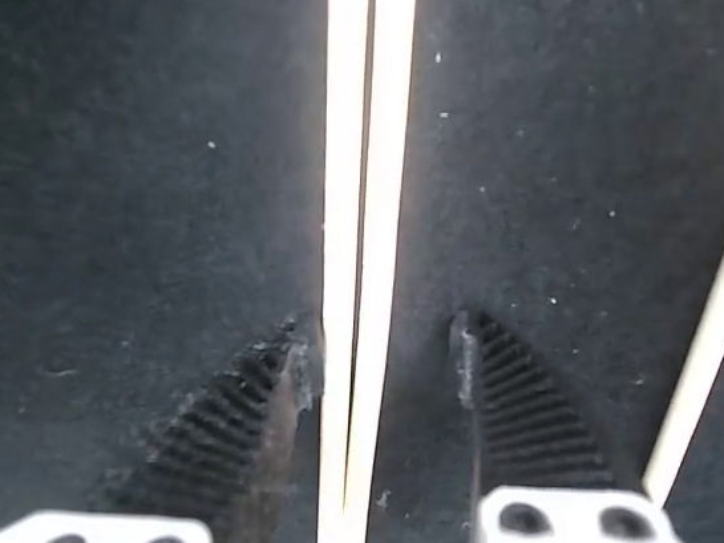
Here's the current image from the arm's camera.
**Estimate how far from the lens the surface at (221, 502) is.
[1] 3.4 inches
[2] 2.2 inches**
[1]

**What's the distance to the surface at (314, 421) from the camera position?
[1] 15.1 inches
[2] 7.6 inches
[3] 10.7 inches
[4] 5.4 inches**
[4]

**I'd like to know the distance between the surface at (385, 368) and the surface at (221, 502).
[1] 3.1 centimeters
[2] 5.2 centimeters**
[2]

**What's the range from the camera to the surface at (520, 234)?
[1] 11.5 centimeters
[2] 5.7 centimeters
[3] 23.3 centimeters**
[1]

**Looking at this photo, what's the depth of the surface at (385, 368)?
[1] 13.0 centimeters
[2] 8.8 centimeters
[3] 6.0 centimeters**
[1]

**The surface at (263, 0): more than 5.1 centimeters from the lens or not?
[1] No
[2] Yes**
[2]

